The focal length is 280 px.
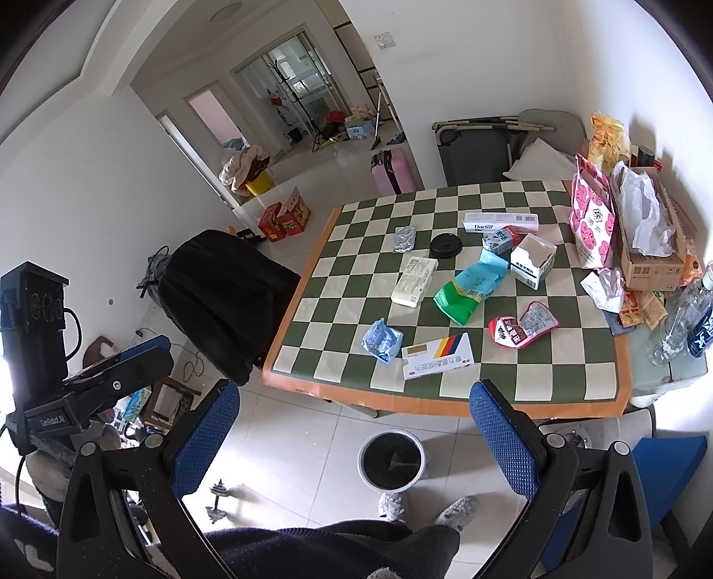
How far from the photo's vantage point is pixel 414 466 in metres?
0.958

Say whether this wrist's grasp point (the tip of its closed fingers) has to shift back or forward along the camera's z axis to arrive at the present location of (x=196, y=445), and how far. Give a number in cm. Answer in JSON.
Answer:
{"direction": "back", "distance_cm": 5.1}

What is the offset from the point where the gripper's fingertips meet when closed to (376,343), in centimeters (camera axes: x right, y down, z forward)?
(4.7, 5.3, 47.5)

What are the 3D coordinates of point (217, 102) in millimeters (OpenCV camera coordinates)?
(-2281, -3337, 3215)

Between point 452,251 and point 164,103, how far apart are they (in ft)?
14.378

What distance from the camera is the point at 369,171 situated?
8.739ft

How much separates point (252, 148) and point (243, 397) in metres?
3.281

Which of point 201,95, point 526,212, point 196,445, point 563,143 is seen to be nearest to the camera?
point 196,445

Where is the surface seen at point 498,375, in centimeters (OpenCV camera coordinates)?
(27.5, 13.9, 46.2)

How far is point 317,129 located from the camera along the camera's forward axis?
3688 millimetres

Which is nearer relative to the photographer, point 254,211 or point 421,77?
point 421,77

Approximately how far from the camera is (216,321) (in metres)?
1.130

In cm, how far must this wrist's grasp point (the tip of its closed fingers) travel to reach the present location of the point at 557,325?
52.2

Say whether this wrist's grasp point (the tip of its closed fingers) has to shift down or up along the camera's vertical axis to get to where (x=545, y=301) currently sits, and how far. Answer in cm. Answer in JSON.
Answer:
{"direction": "up", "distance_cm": 4.1}

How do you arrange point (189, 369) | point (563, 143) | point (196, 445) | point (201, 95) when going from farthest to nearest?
point (201, 95) > point (189, 369) > point (563, 143) > point (196, 445)

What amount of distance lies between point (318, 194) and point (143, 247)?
6.113 feet

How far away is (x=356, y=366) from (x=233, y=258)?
89.7 cm

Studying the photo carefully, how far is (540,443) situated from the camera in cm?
6.9

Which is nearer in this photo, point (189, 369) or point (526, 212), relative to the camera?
point (526, 212)

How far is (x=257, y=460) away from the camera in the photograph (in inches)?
52.41

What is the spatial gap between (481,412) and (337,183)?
9.884 feet

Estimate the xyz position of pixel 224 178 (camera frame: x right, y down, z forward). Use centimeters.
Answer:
(-183.4, -175.1, 325.7)

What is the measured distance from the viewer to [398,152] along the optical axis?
5.386 ft

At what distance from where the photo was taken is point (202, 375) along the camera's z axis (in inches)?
77.17

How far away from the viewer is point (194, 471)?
74 mm

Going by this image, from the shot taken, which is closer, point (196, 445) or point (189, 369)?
point (196, 445)

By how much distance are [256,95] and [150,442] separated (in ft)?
18.249
